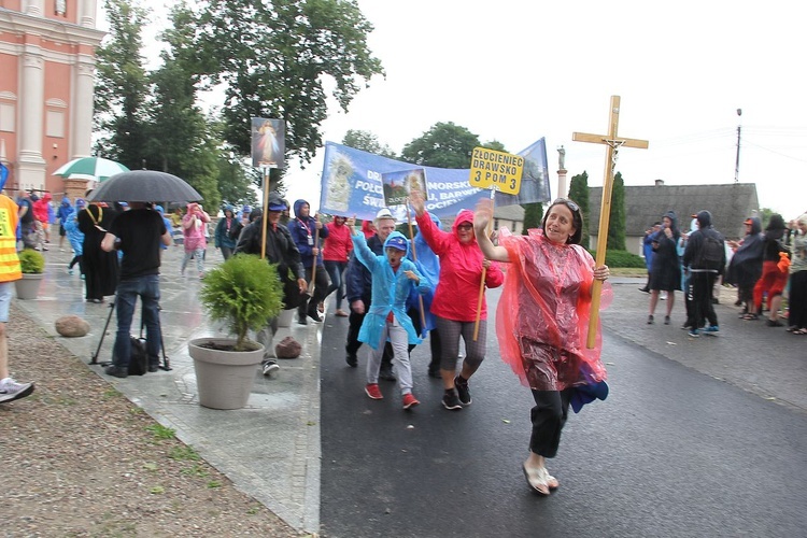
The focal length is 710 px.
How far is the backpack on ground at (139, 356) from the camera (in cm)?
687.9
